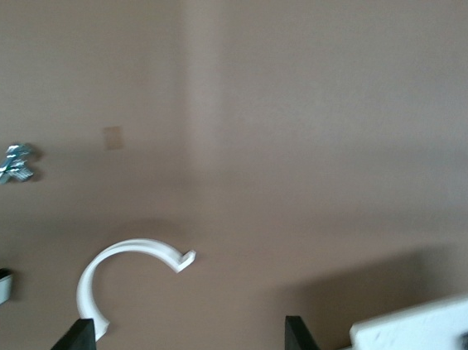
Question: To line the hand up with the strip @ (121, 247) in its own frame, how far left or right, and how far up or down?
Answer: 11.4 cm left, 2.4 cm down

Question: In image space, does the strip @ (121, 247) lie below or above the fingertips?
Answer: above

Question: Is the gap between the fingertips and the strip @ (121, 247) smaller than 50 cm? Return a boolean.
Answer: true

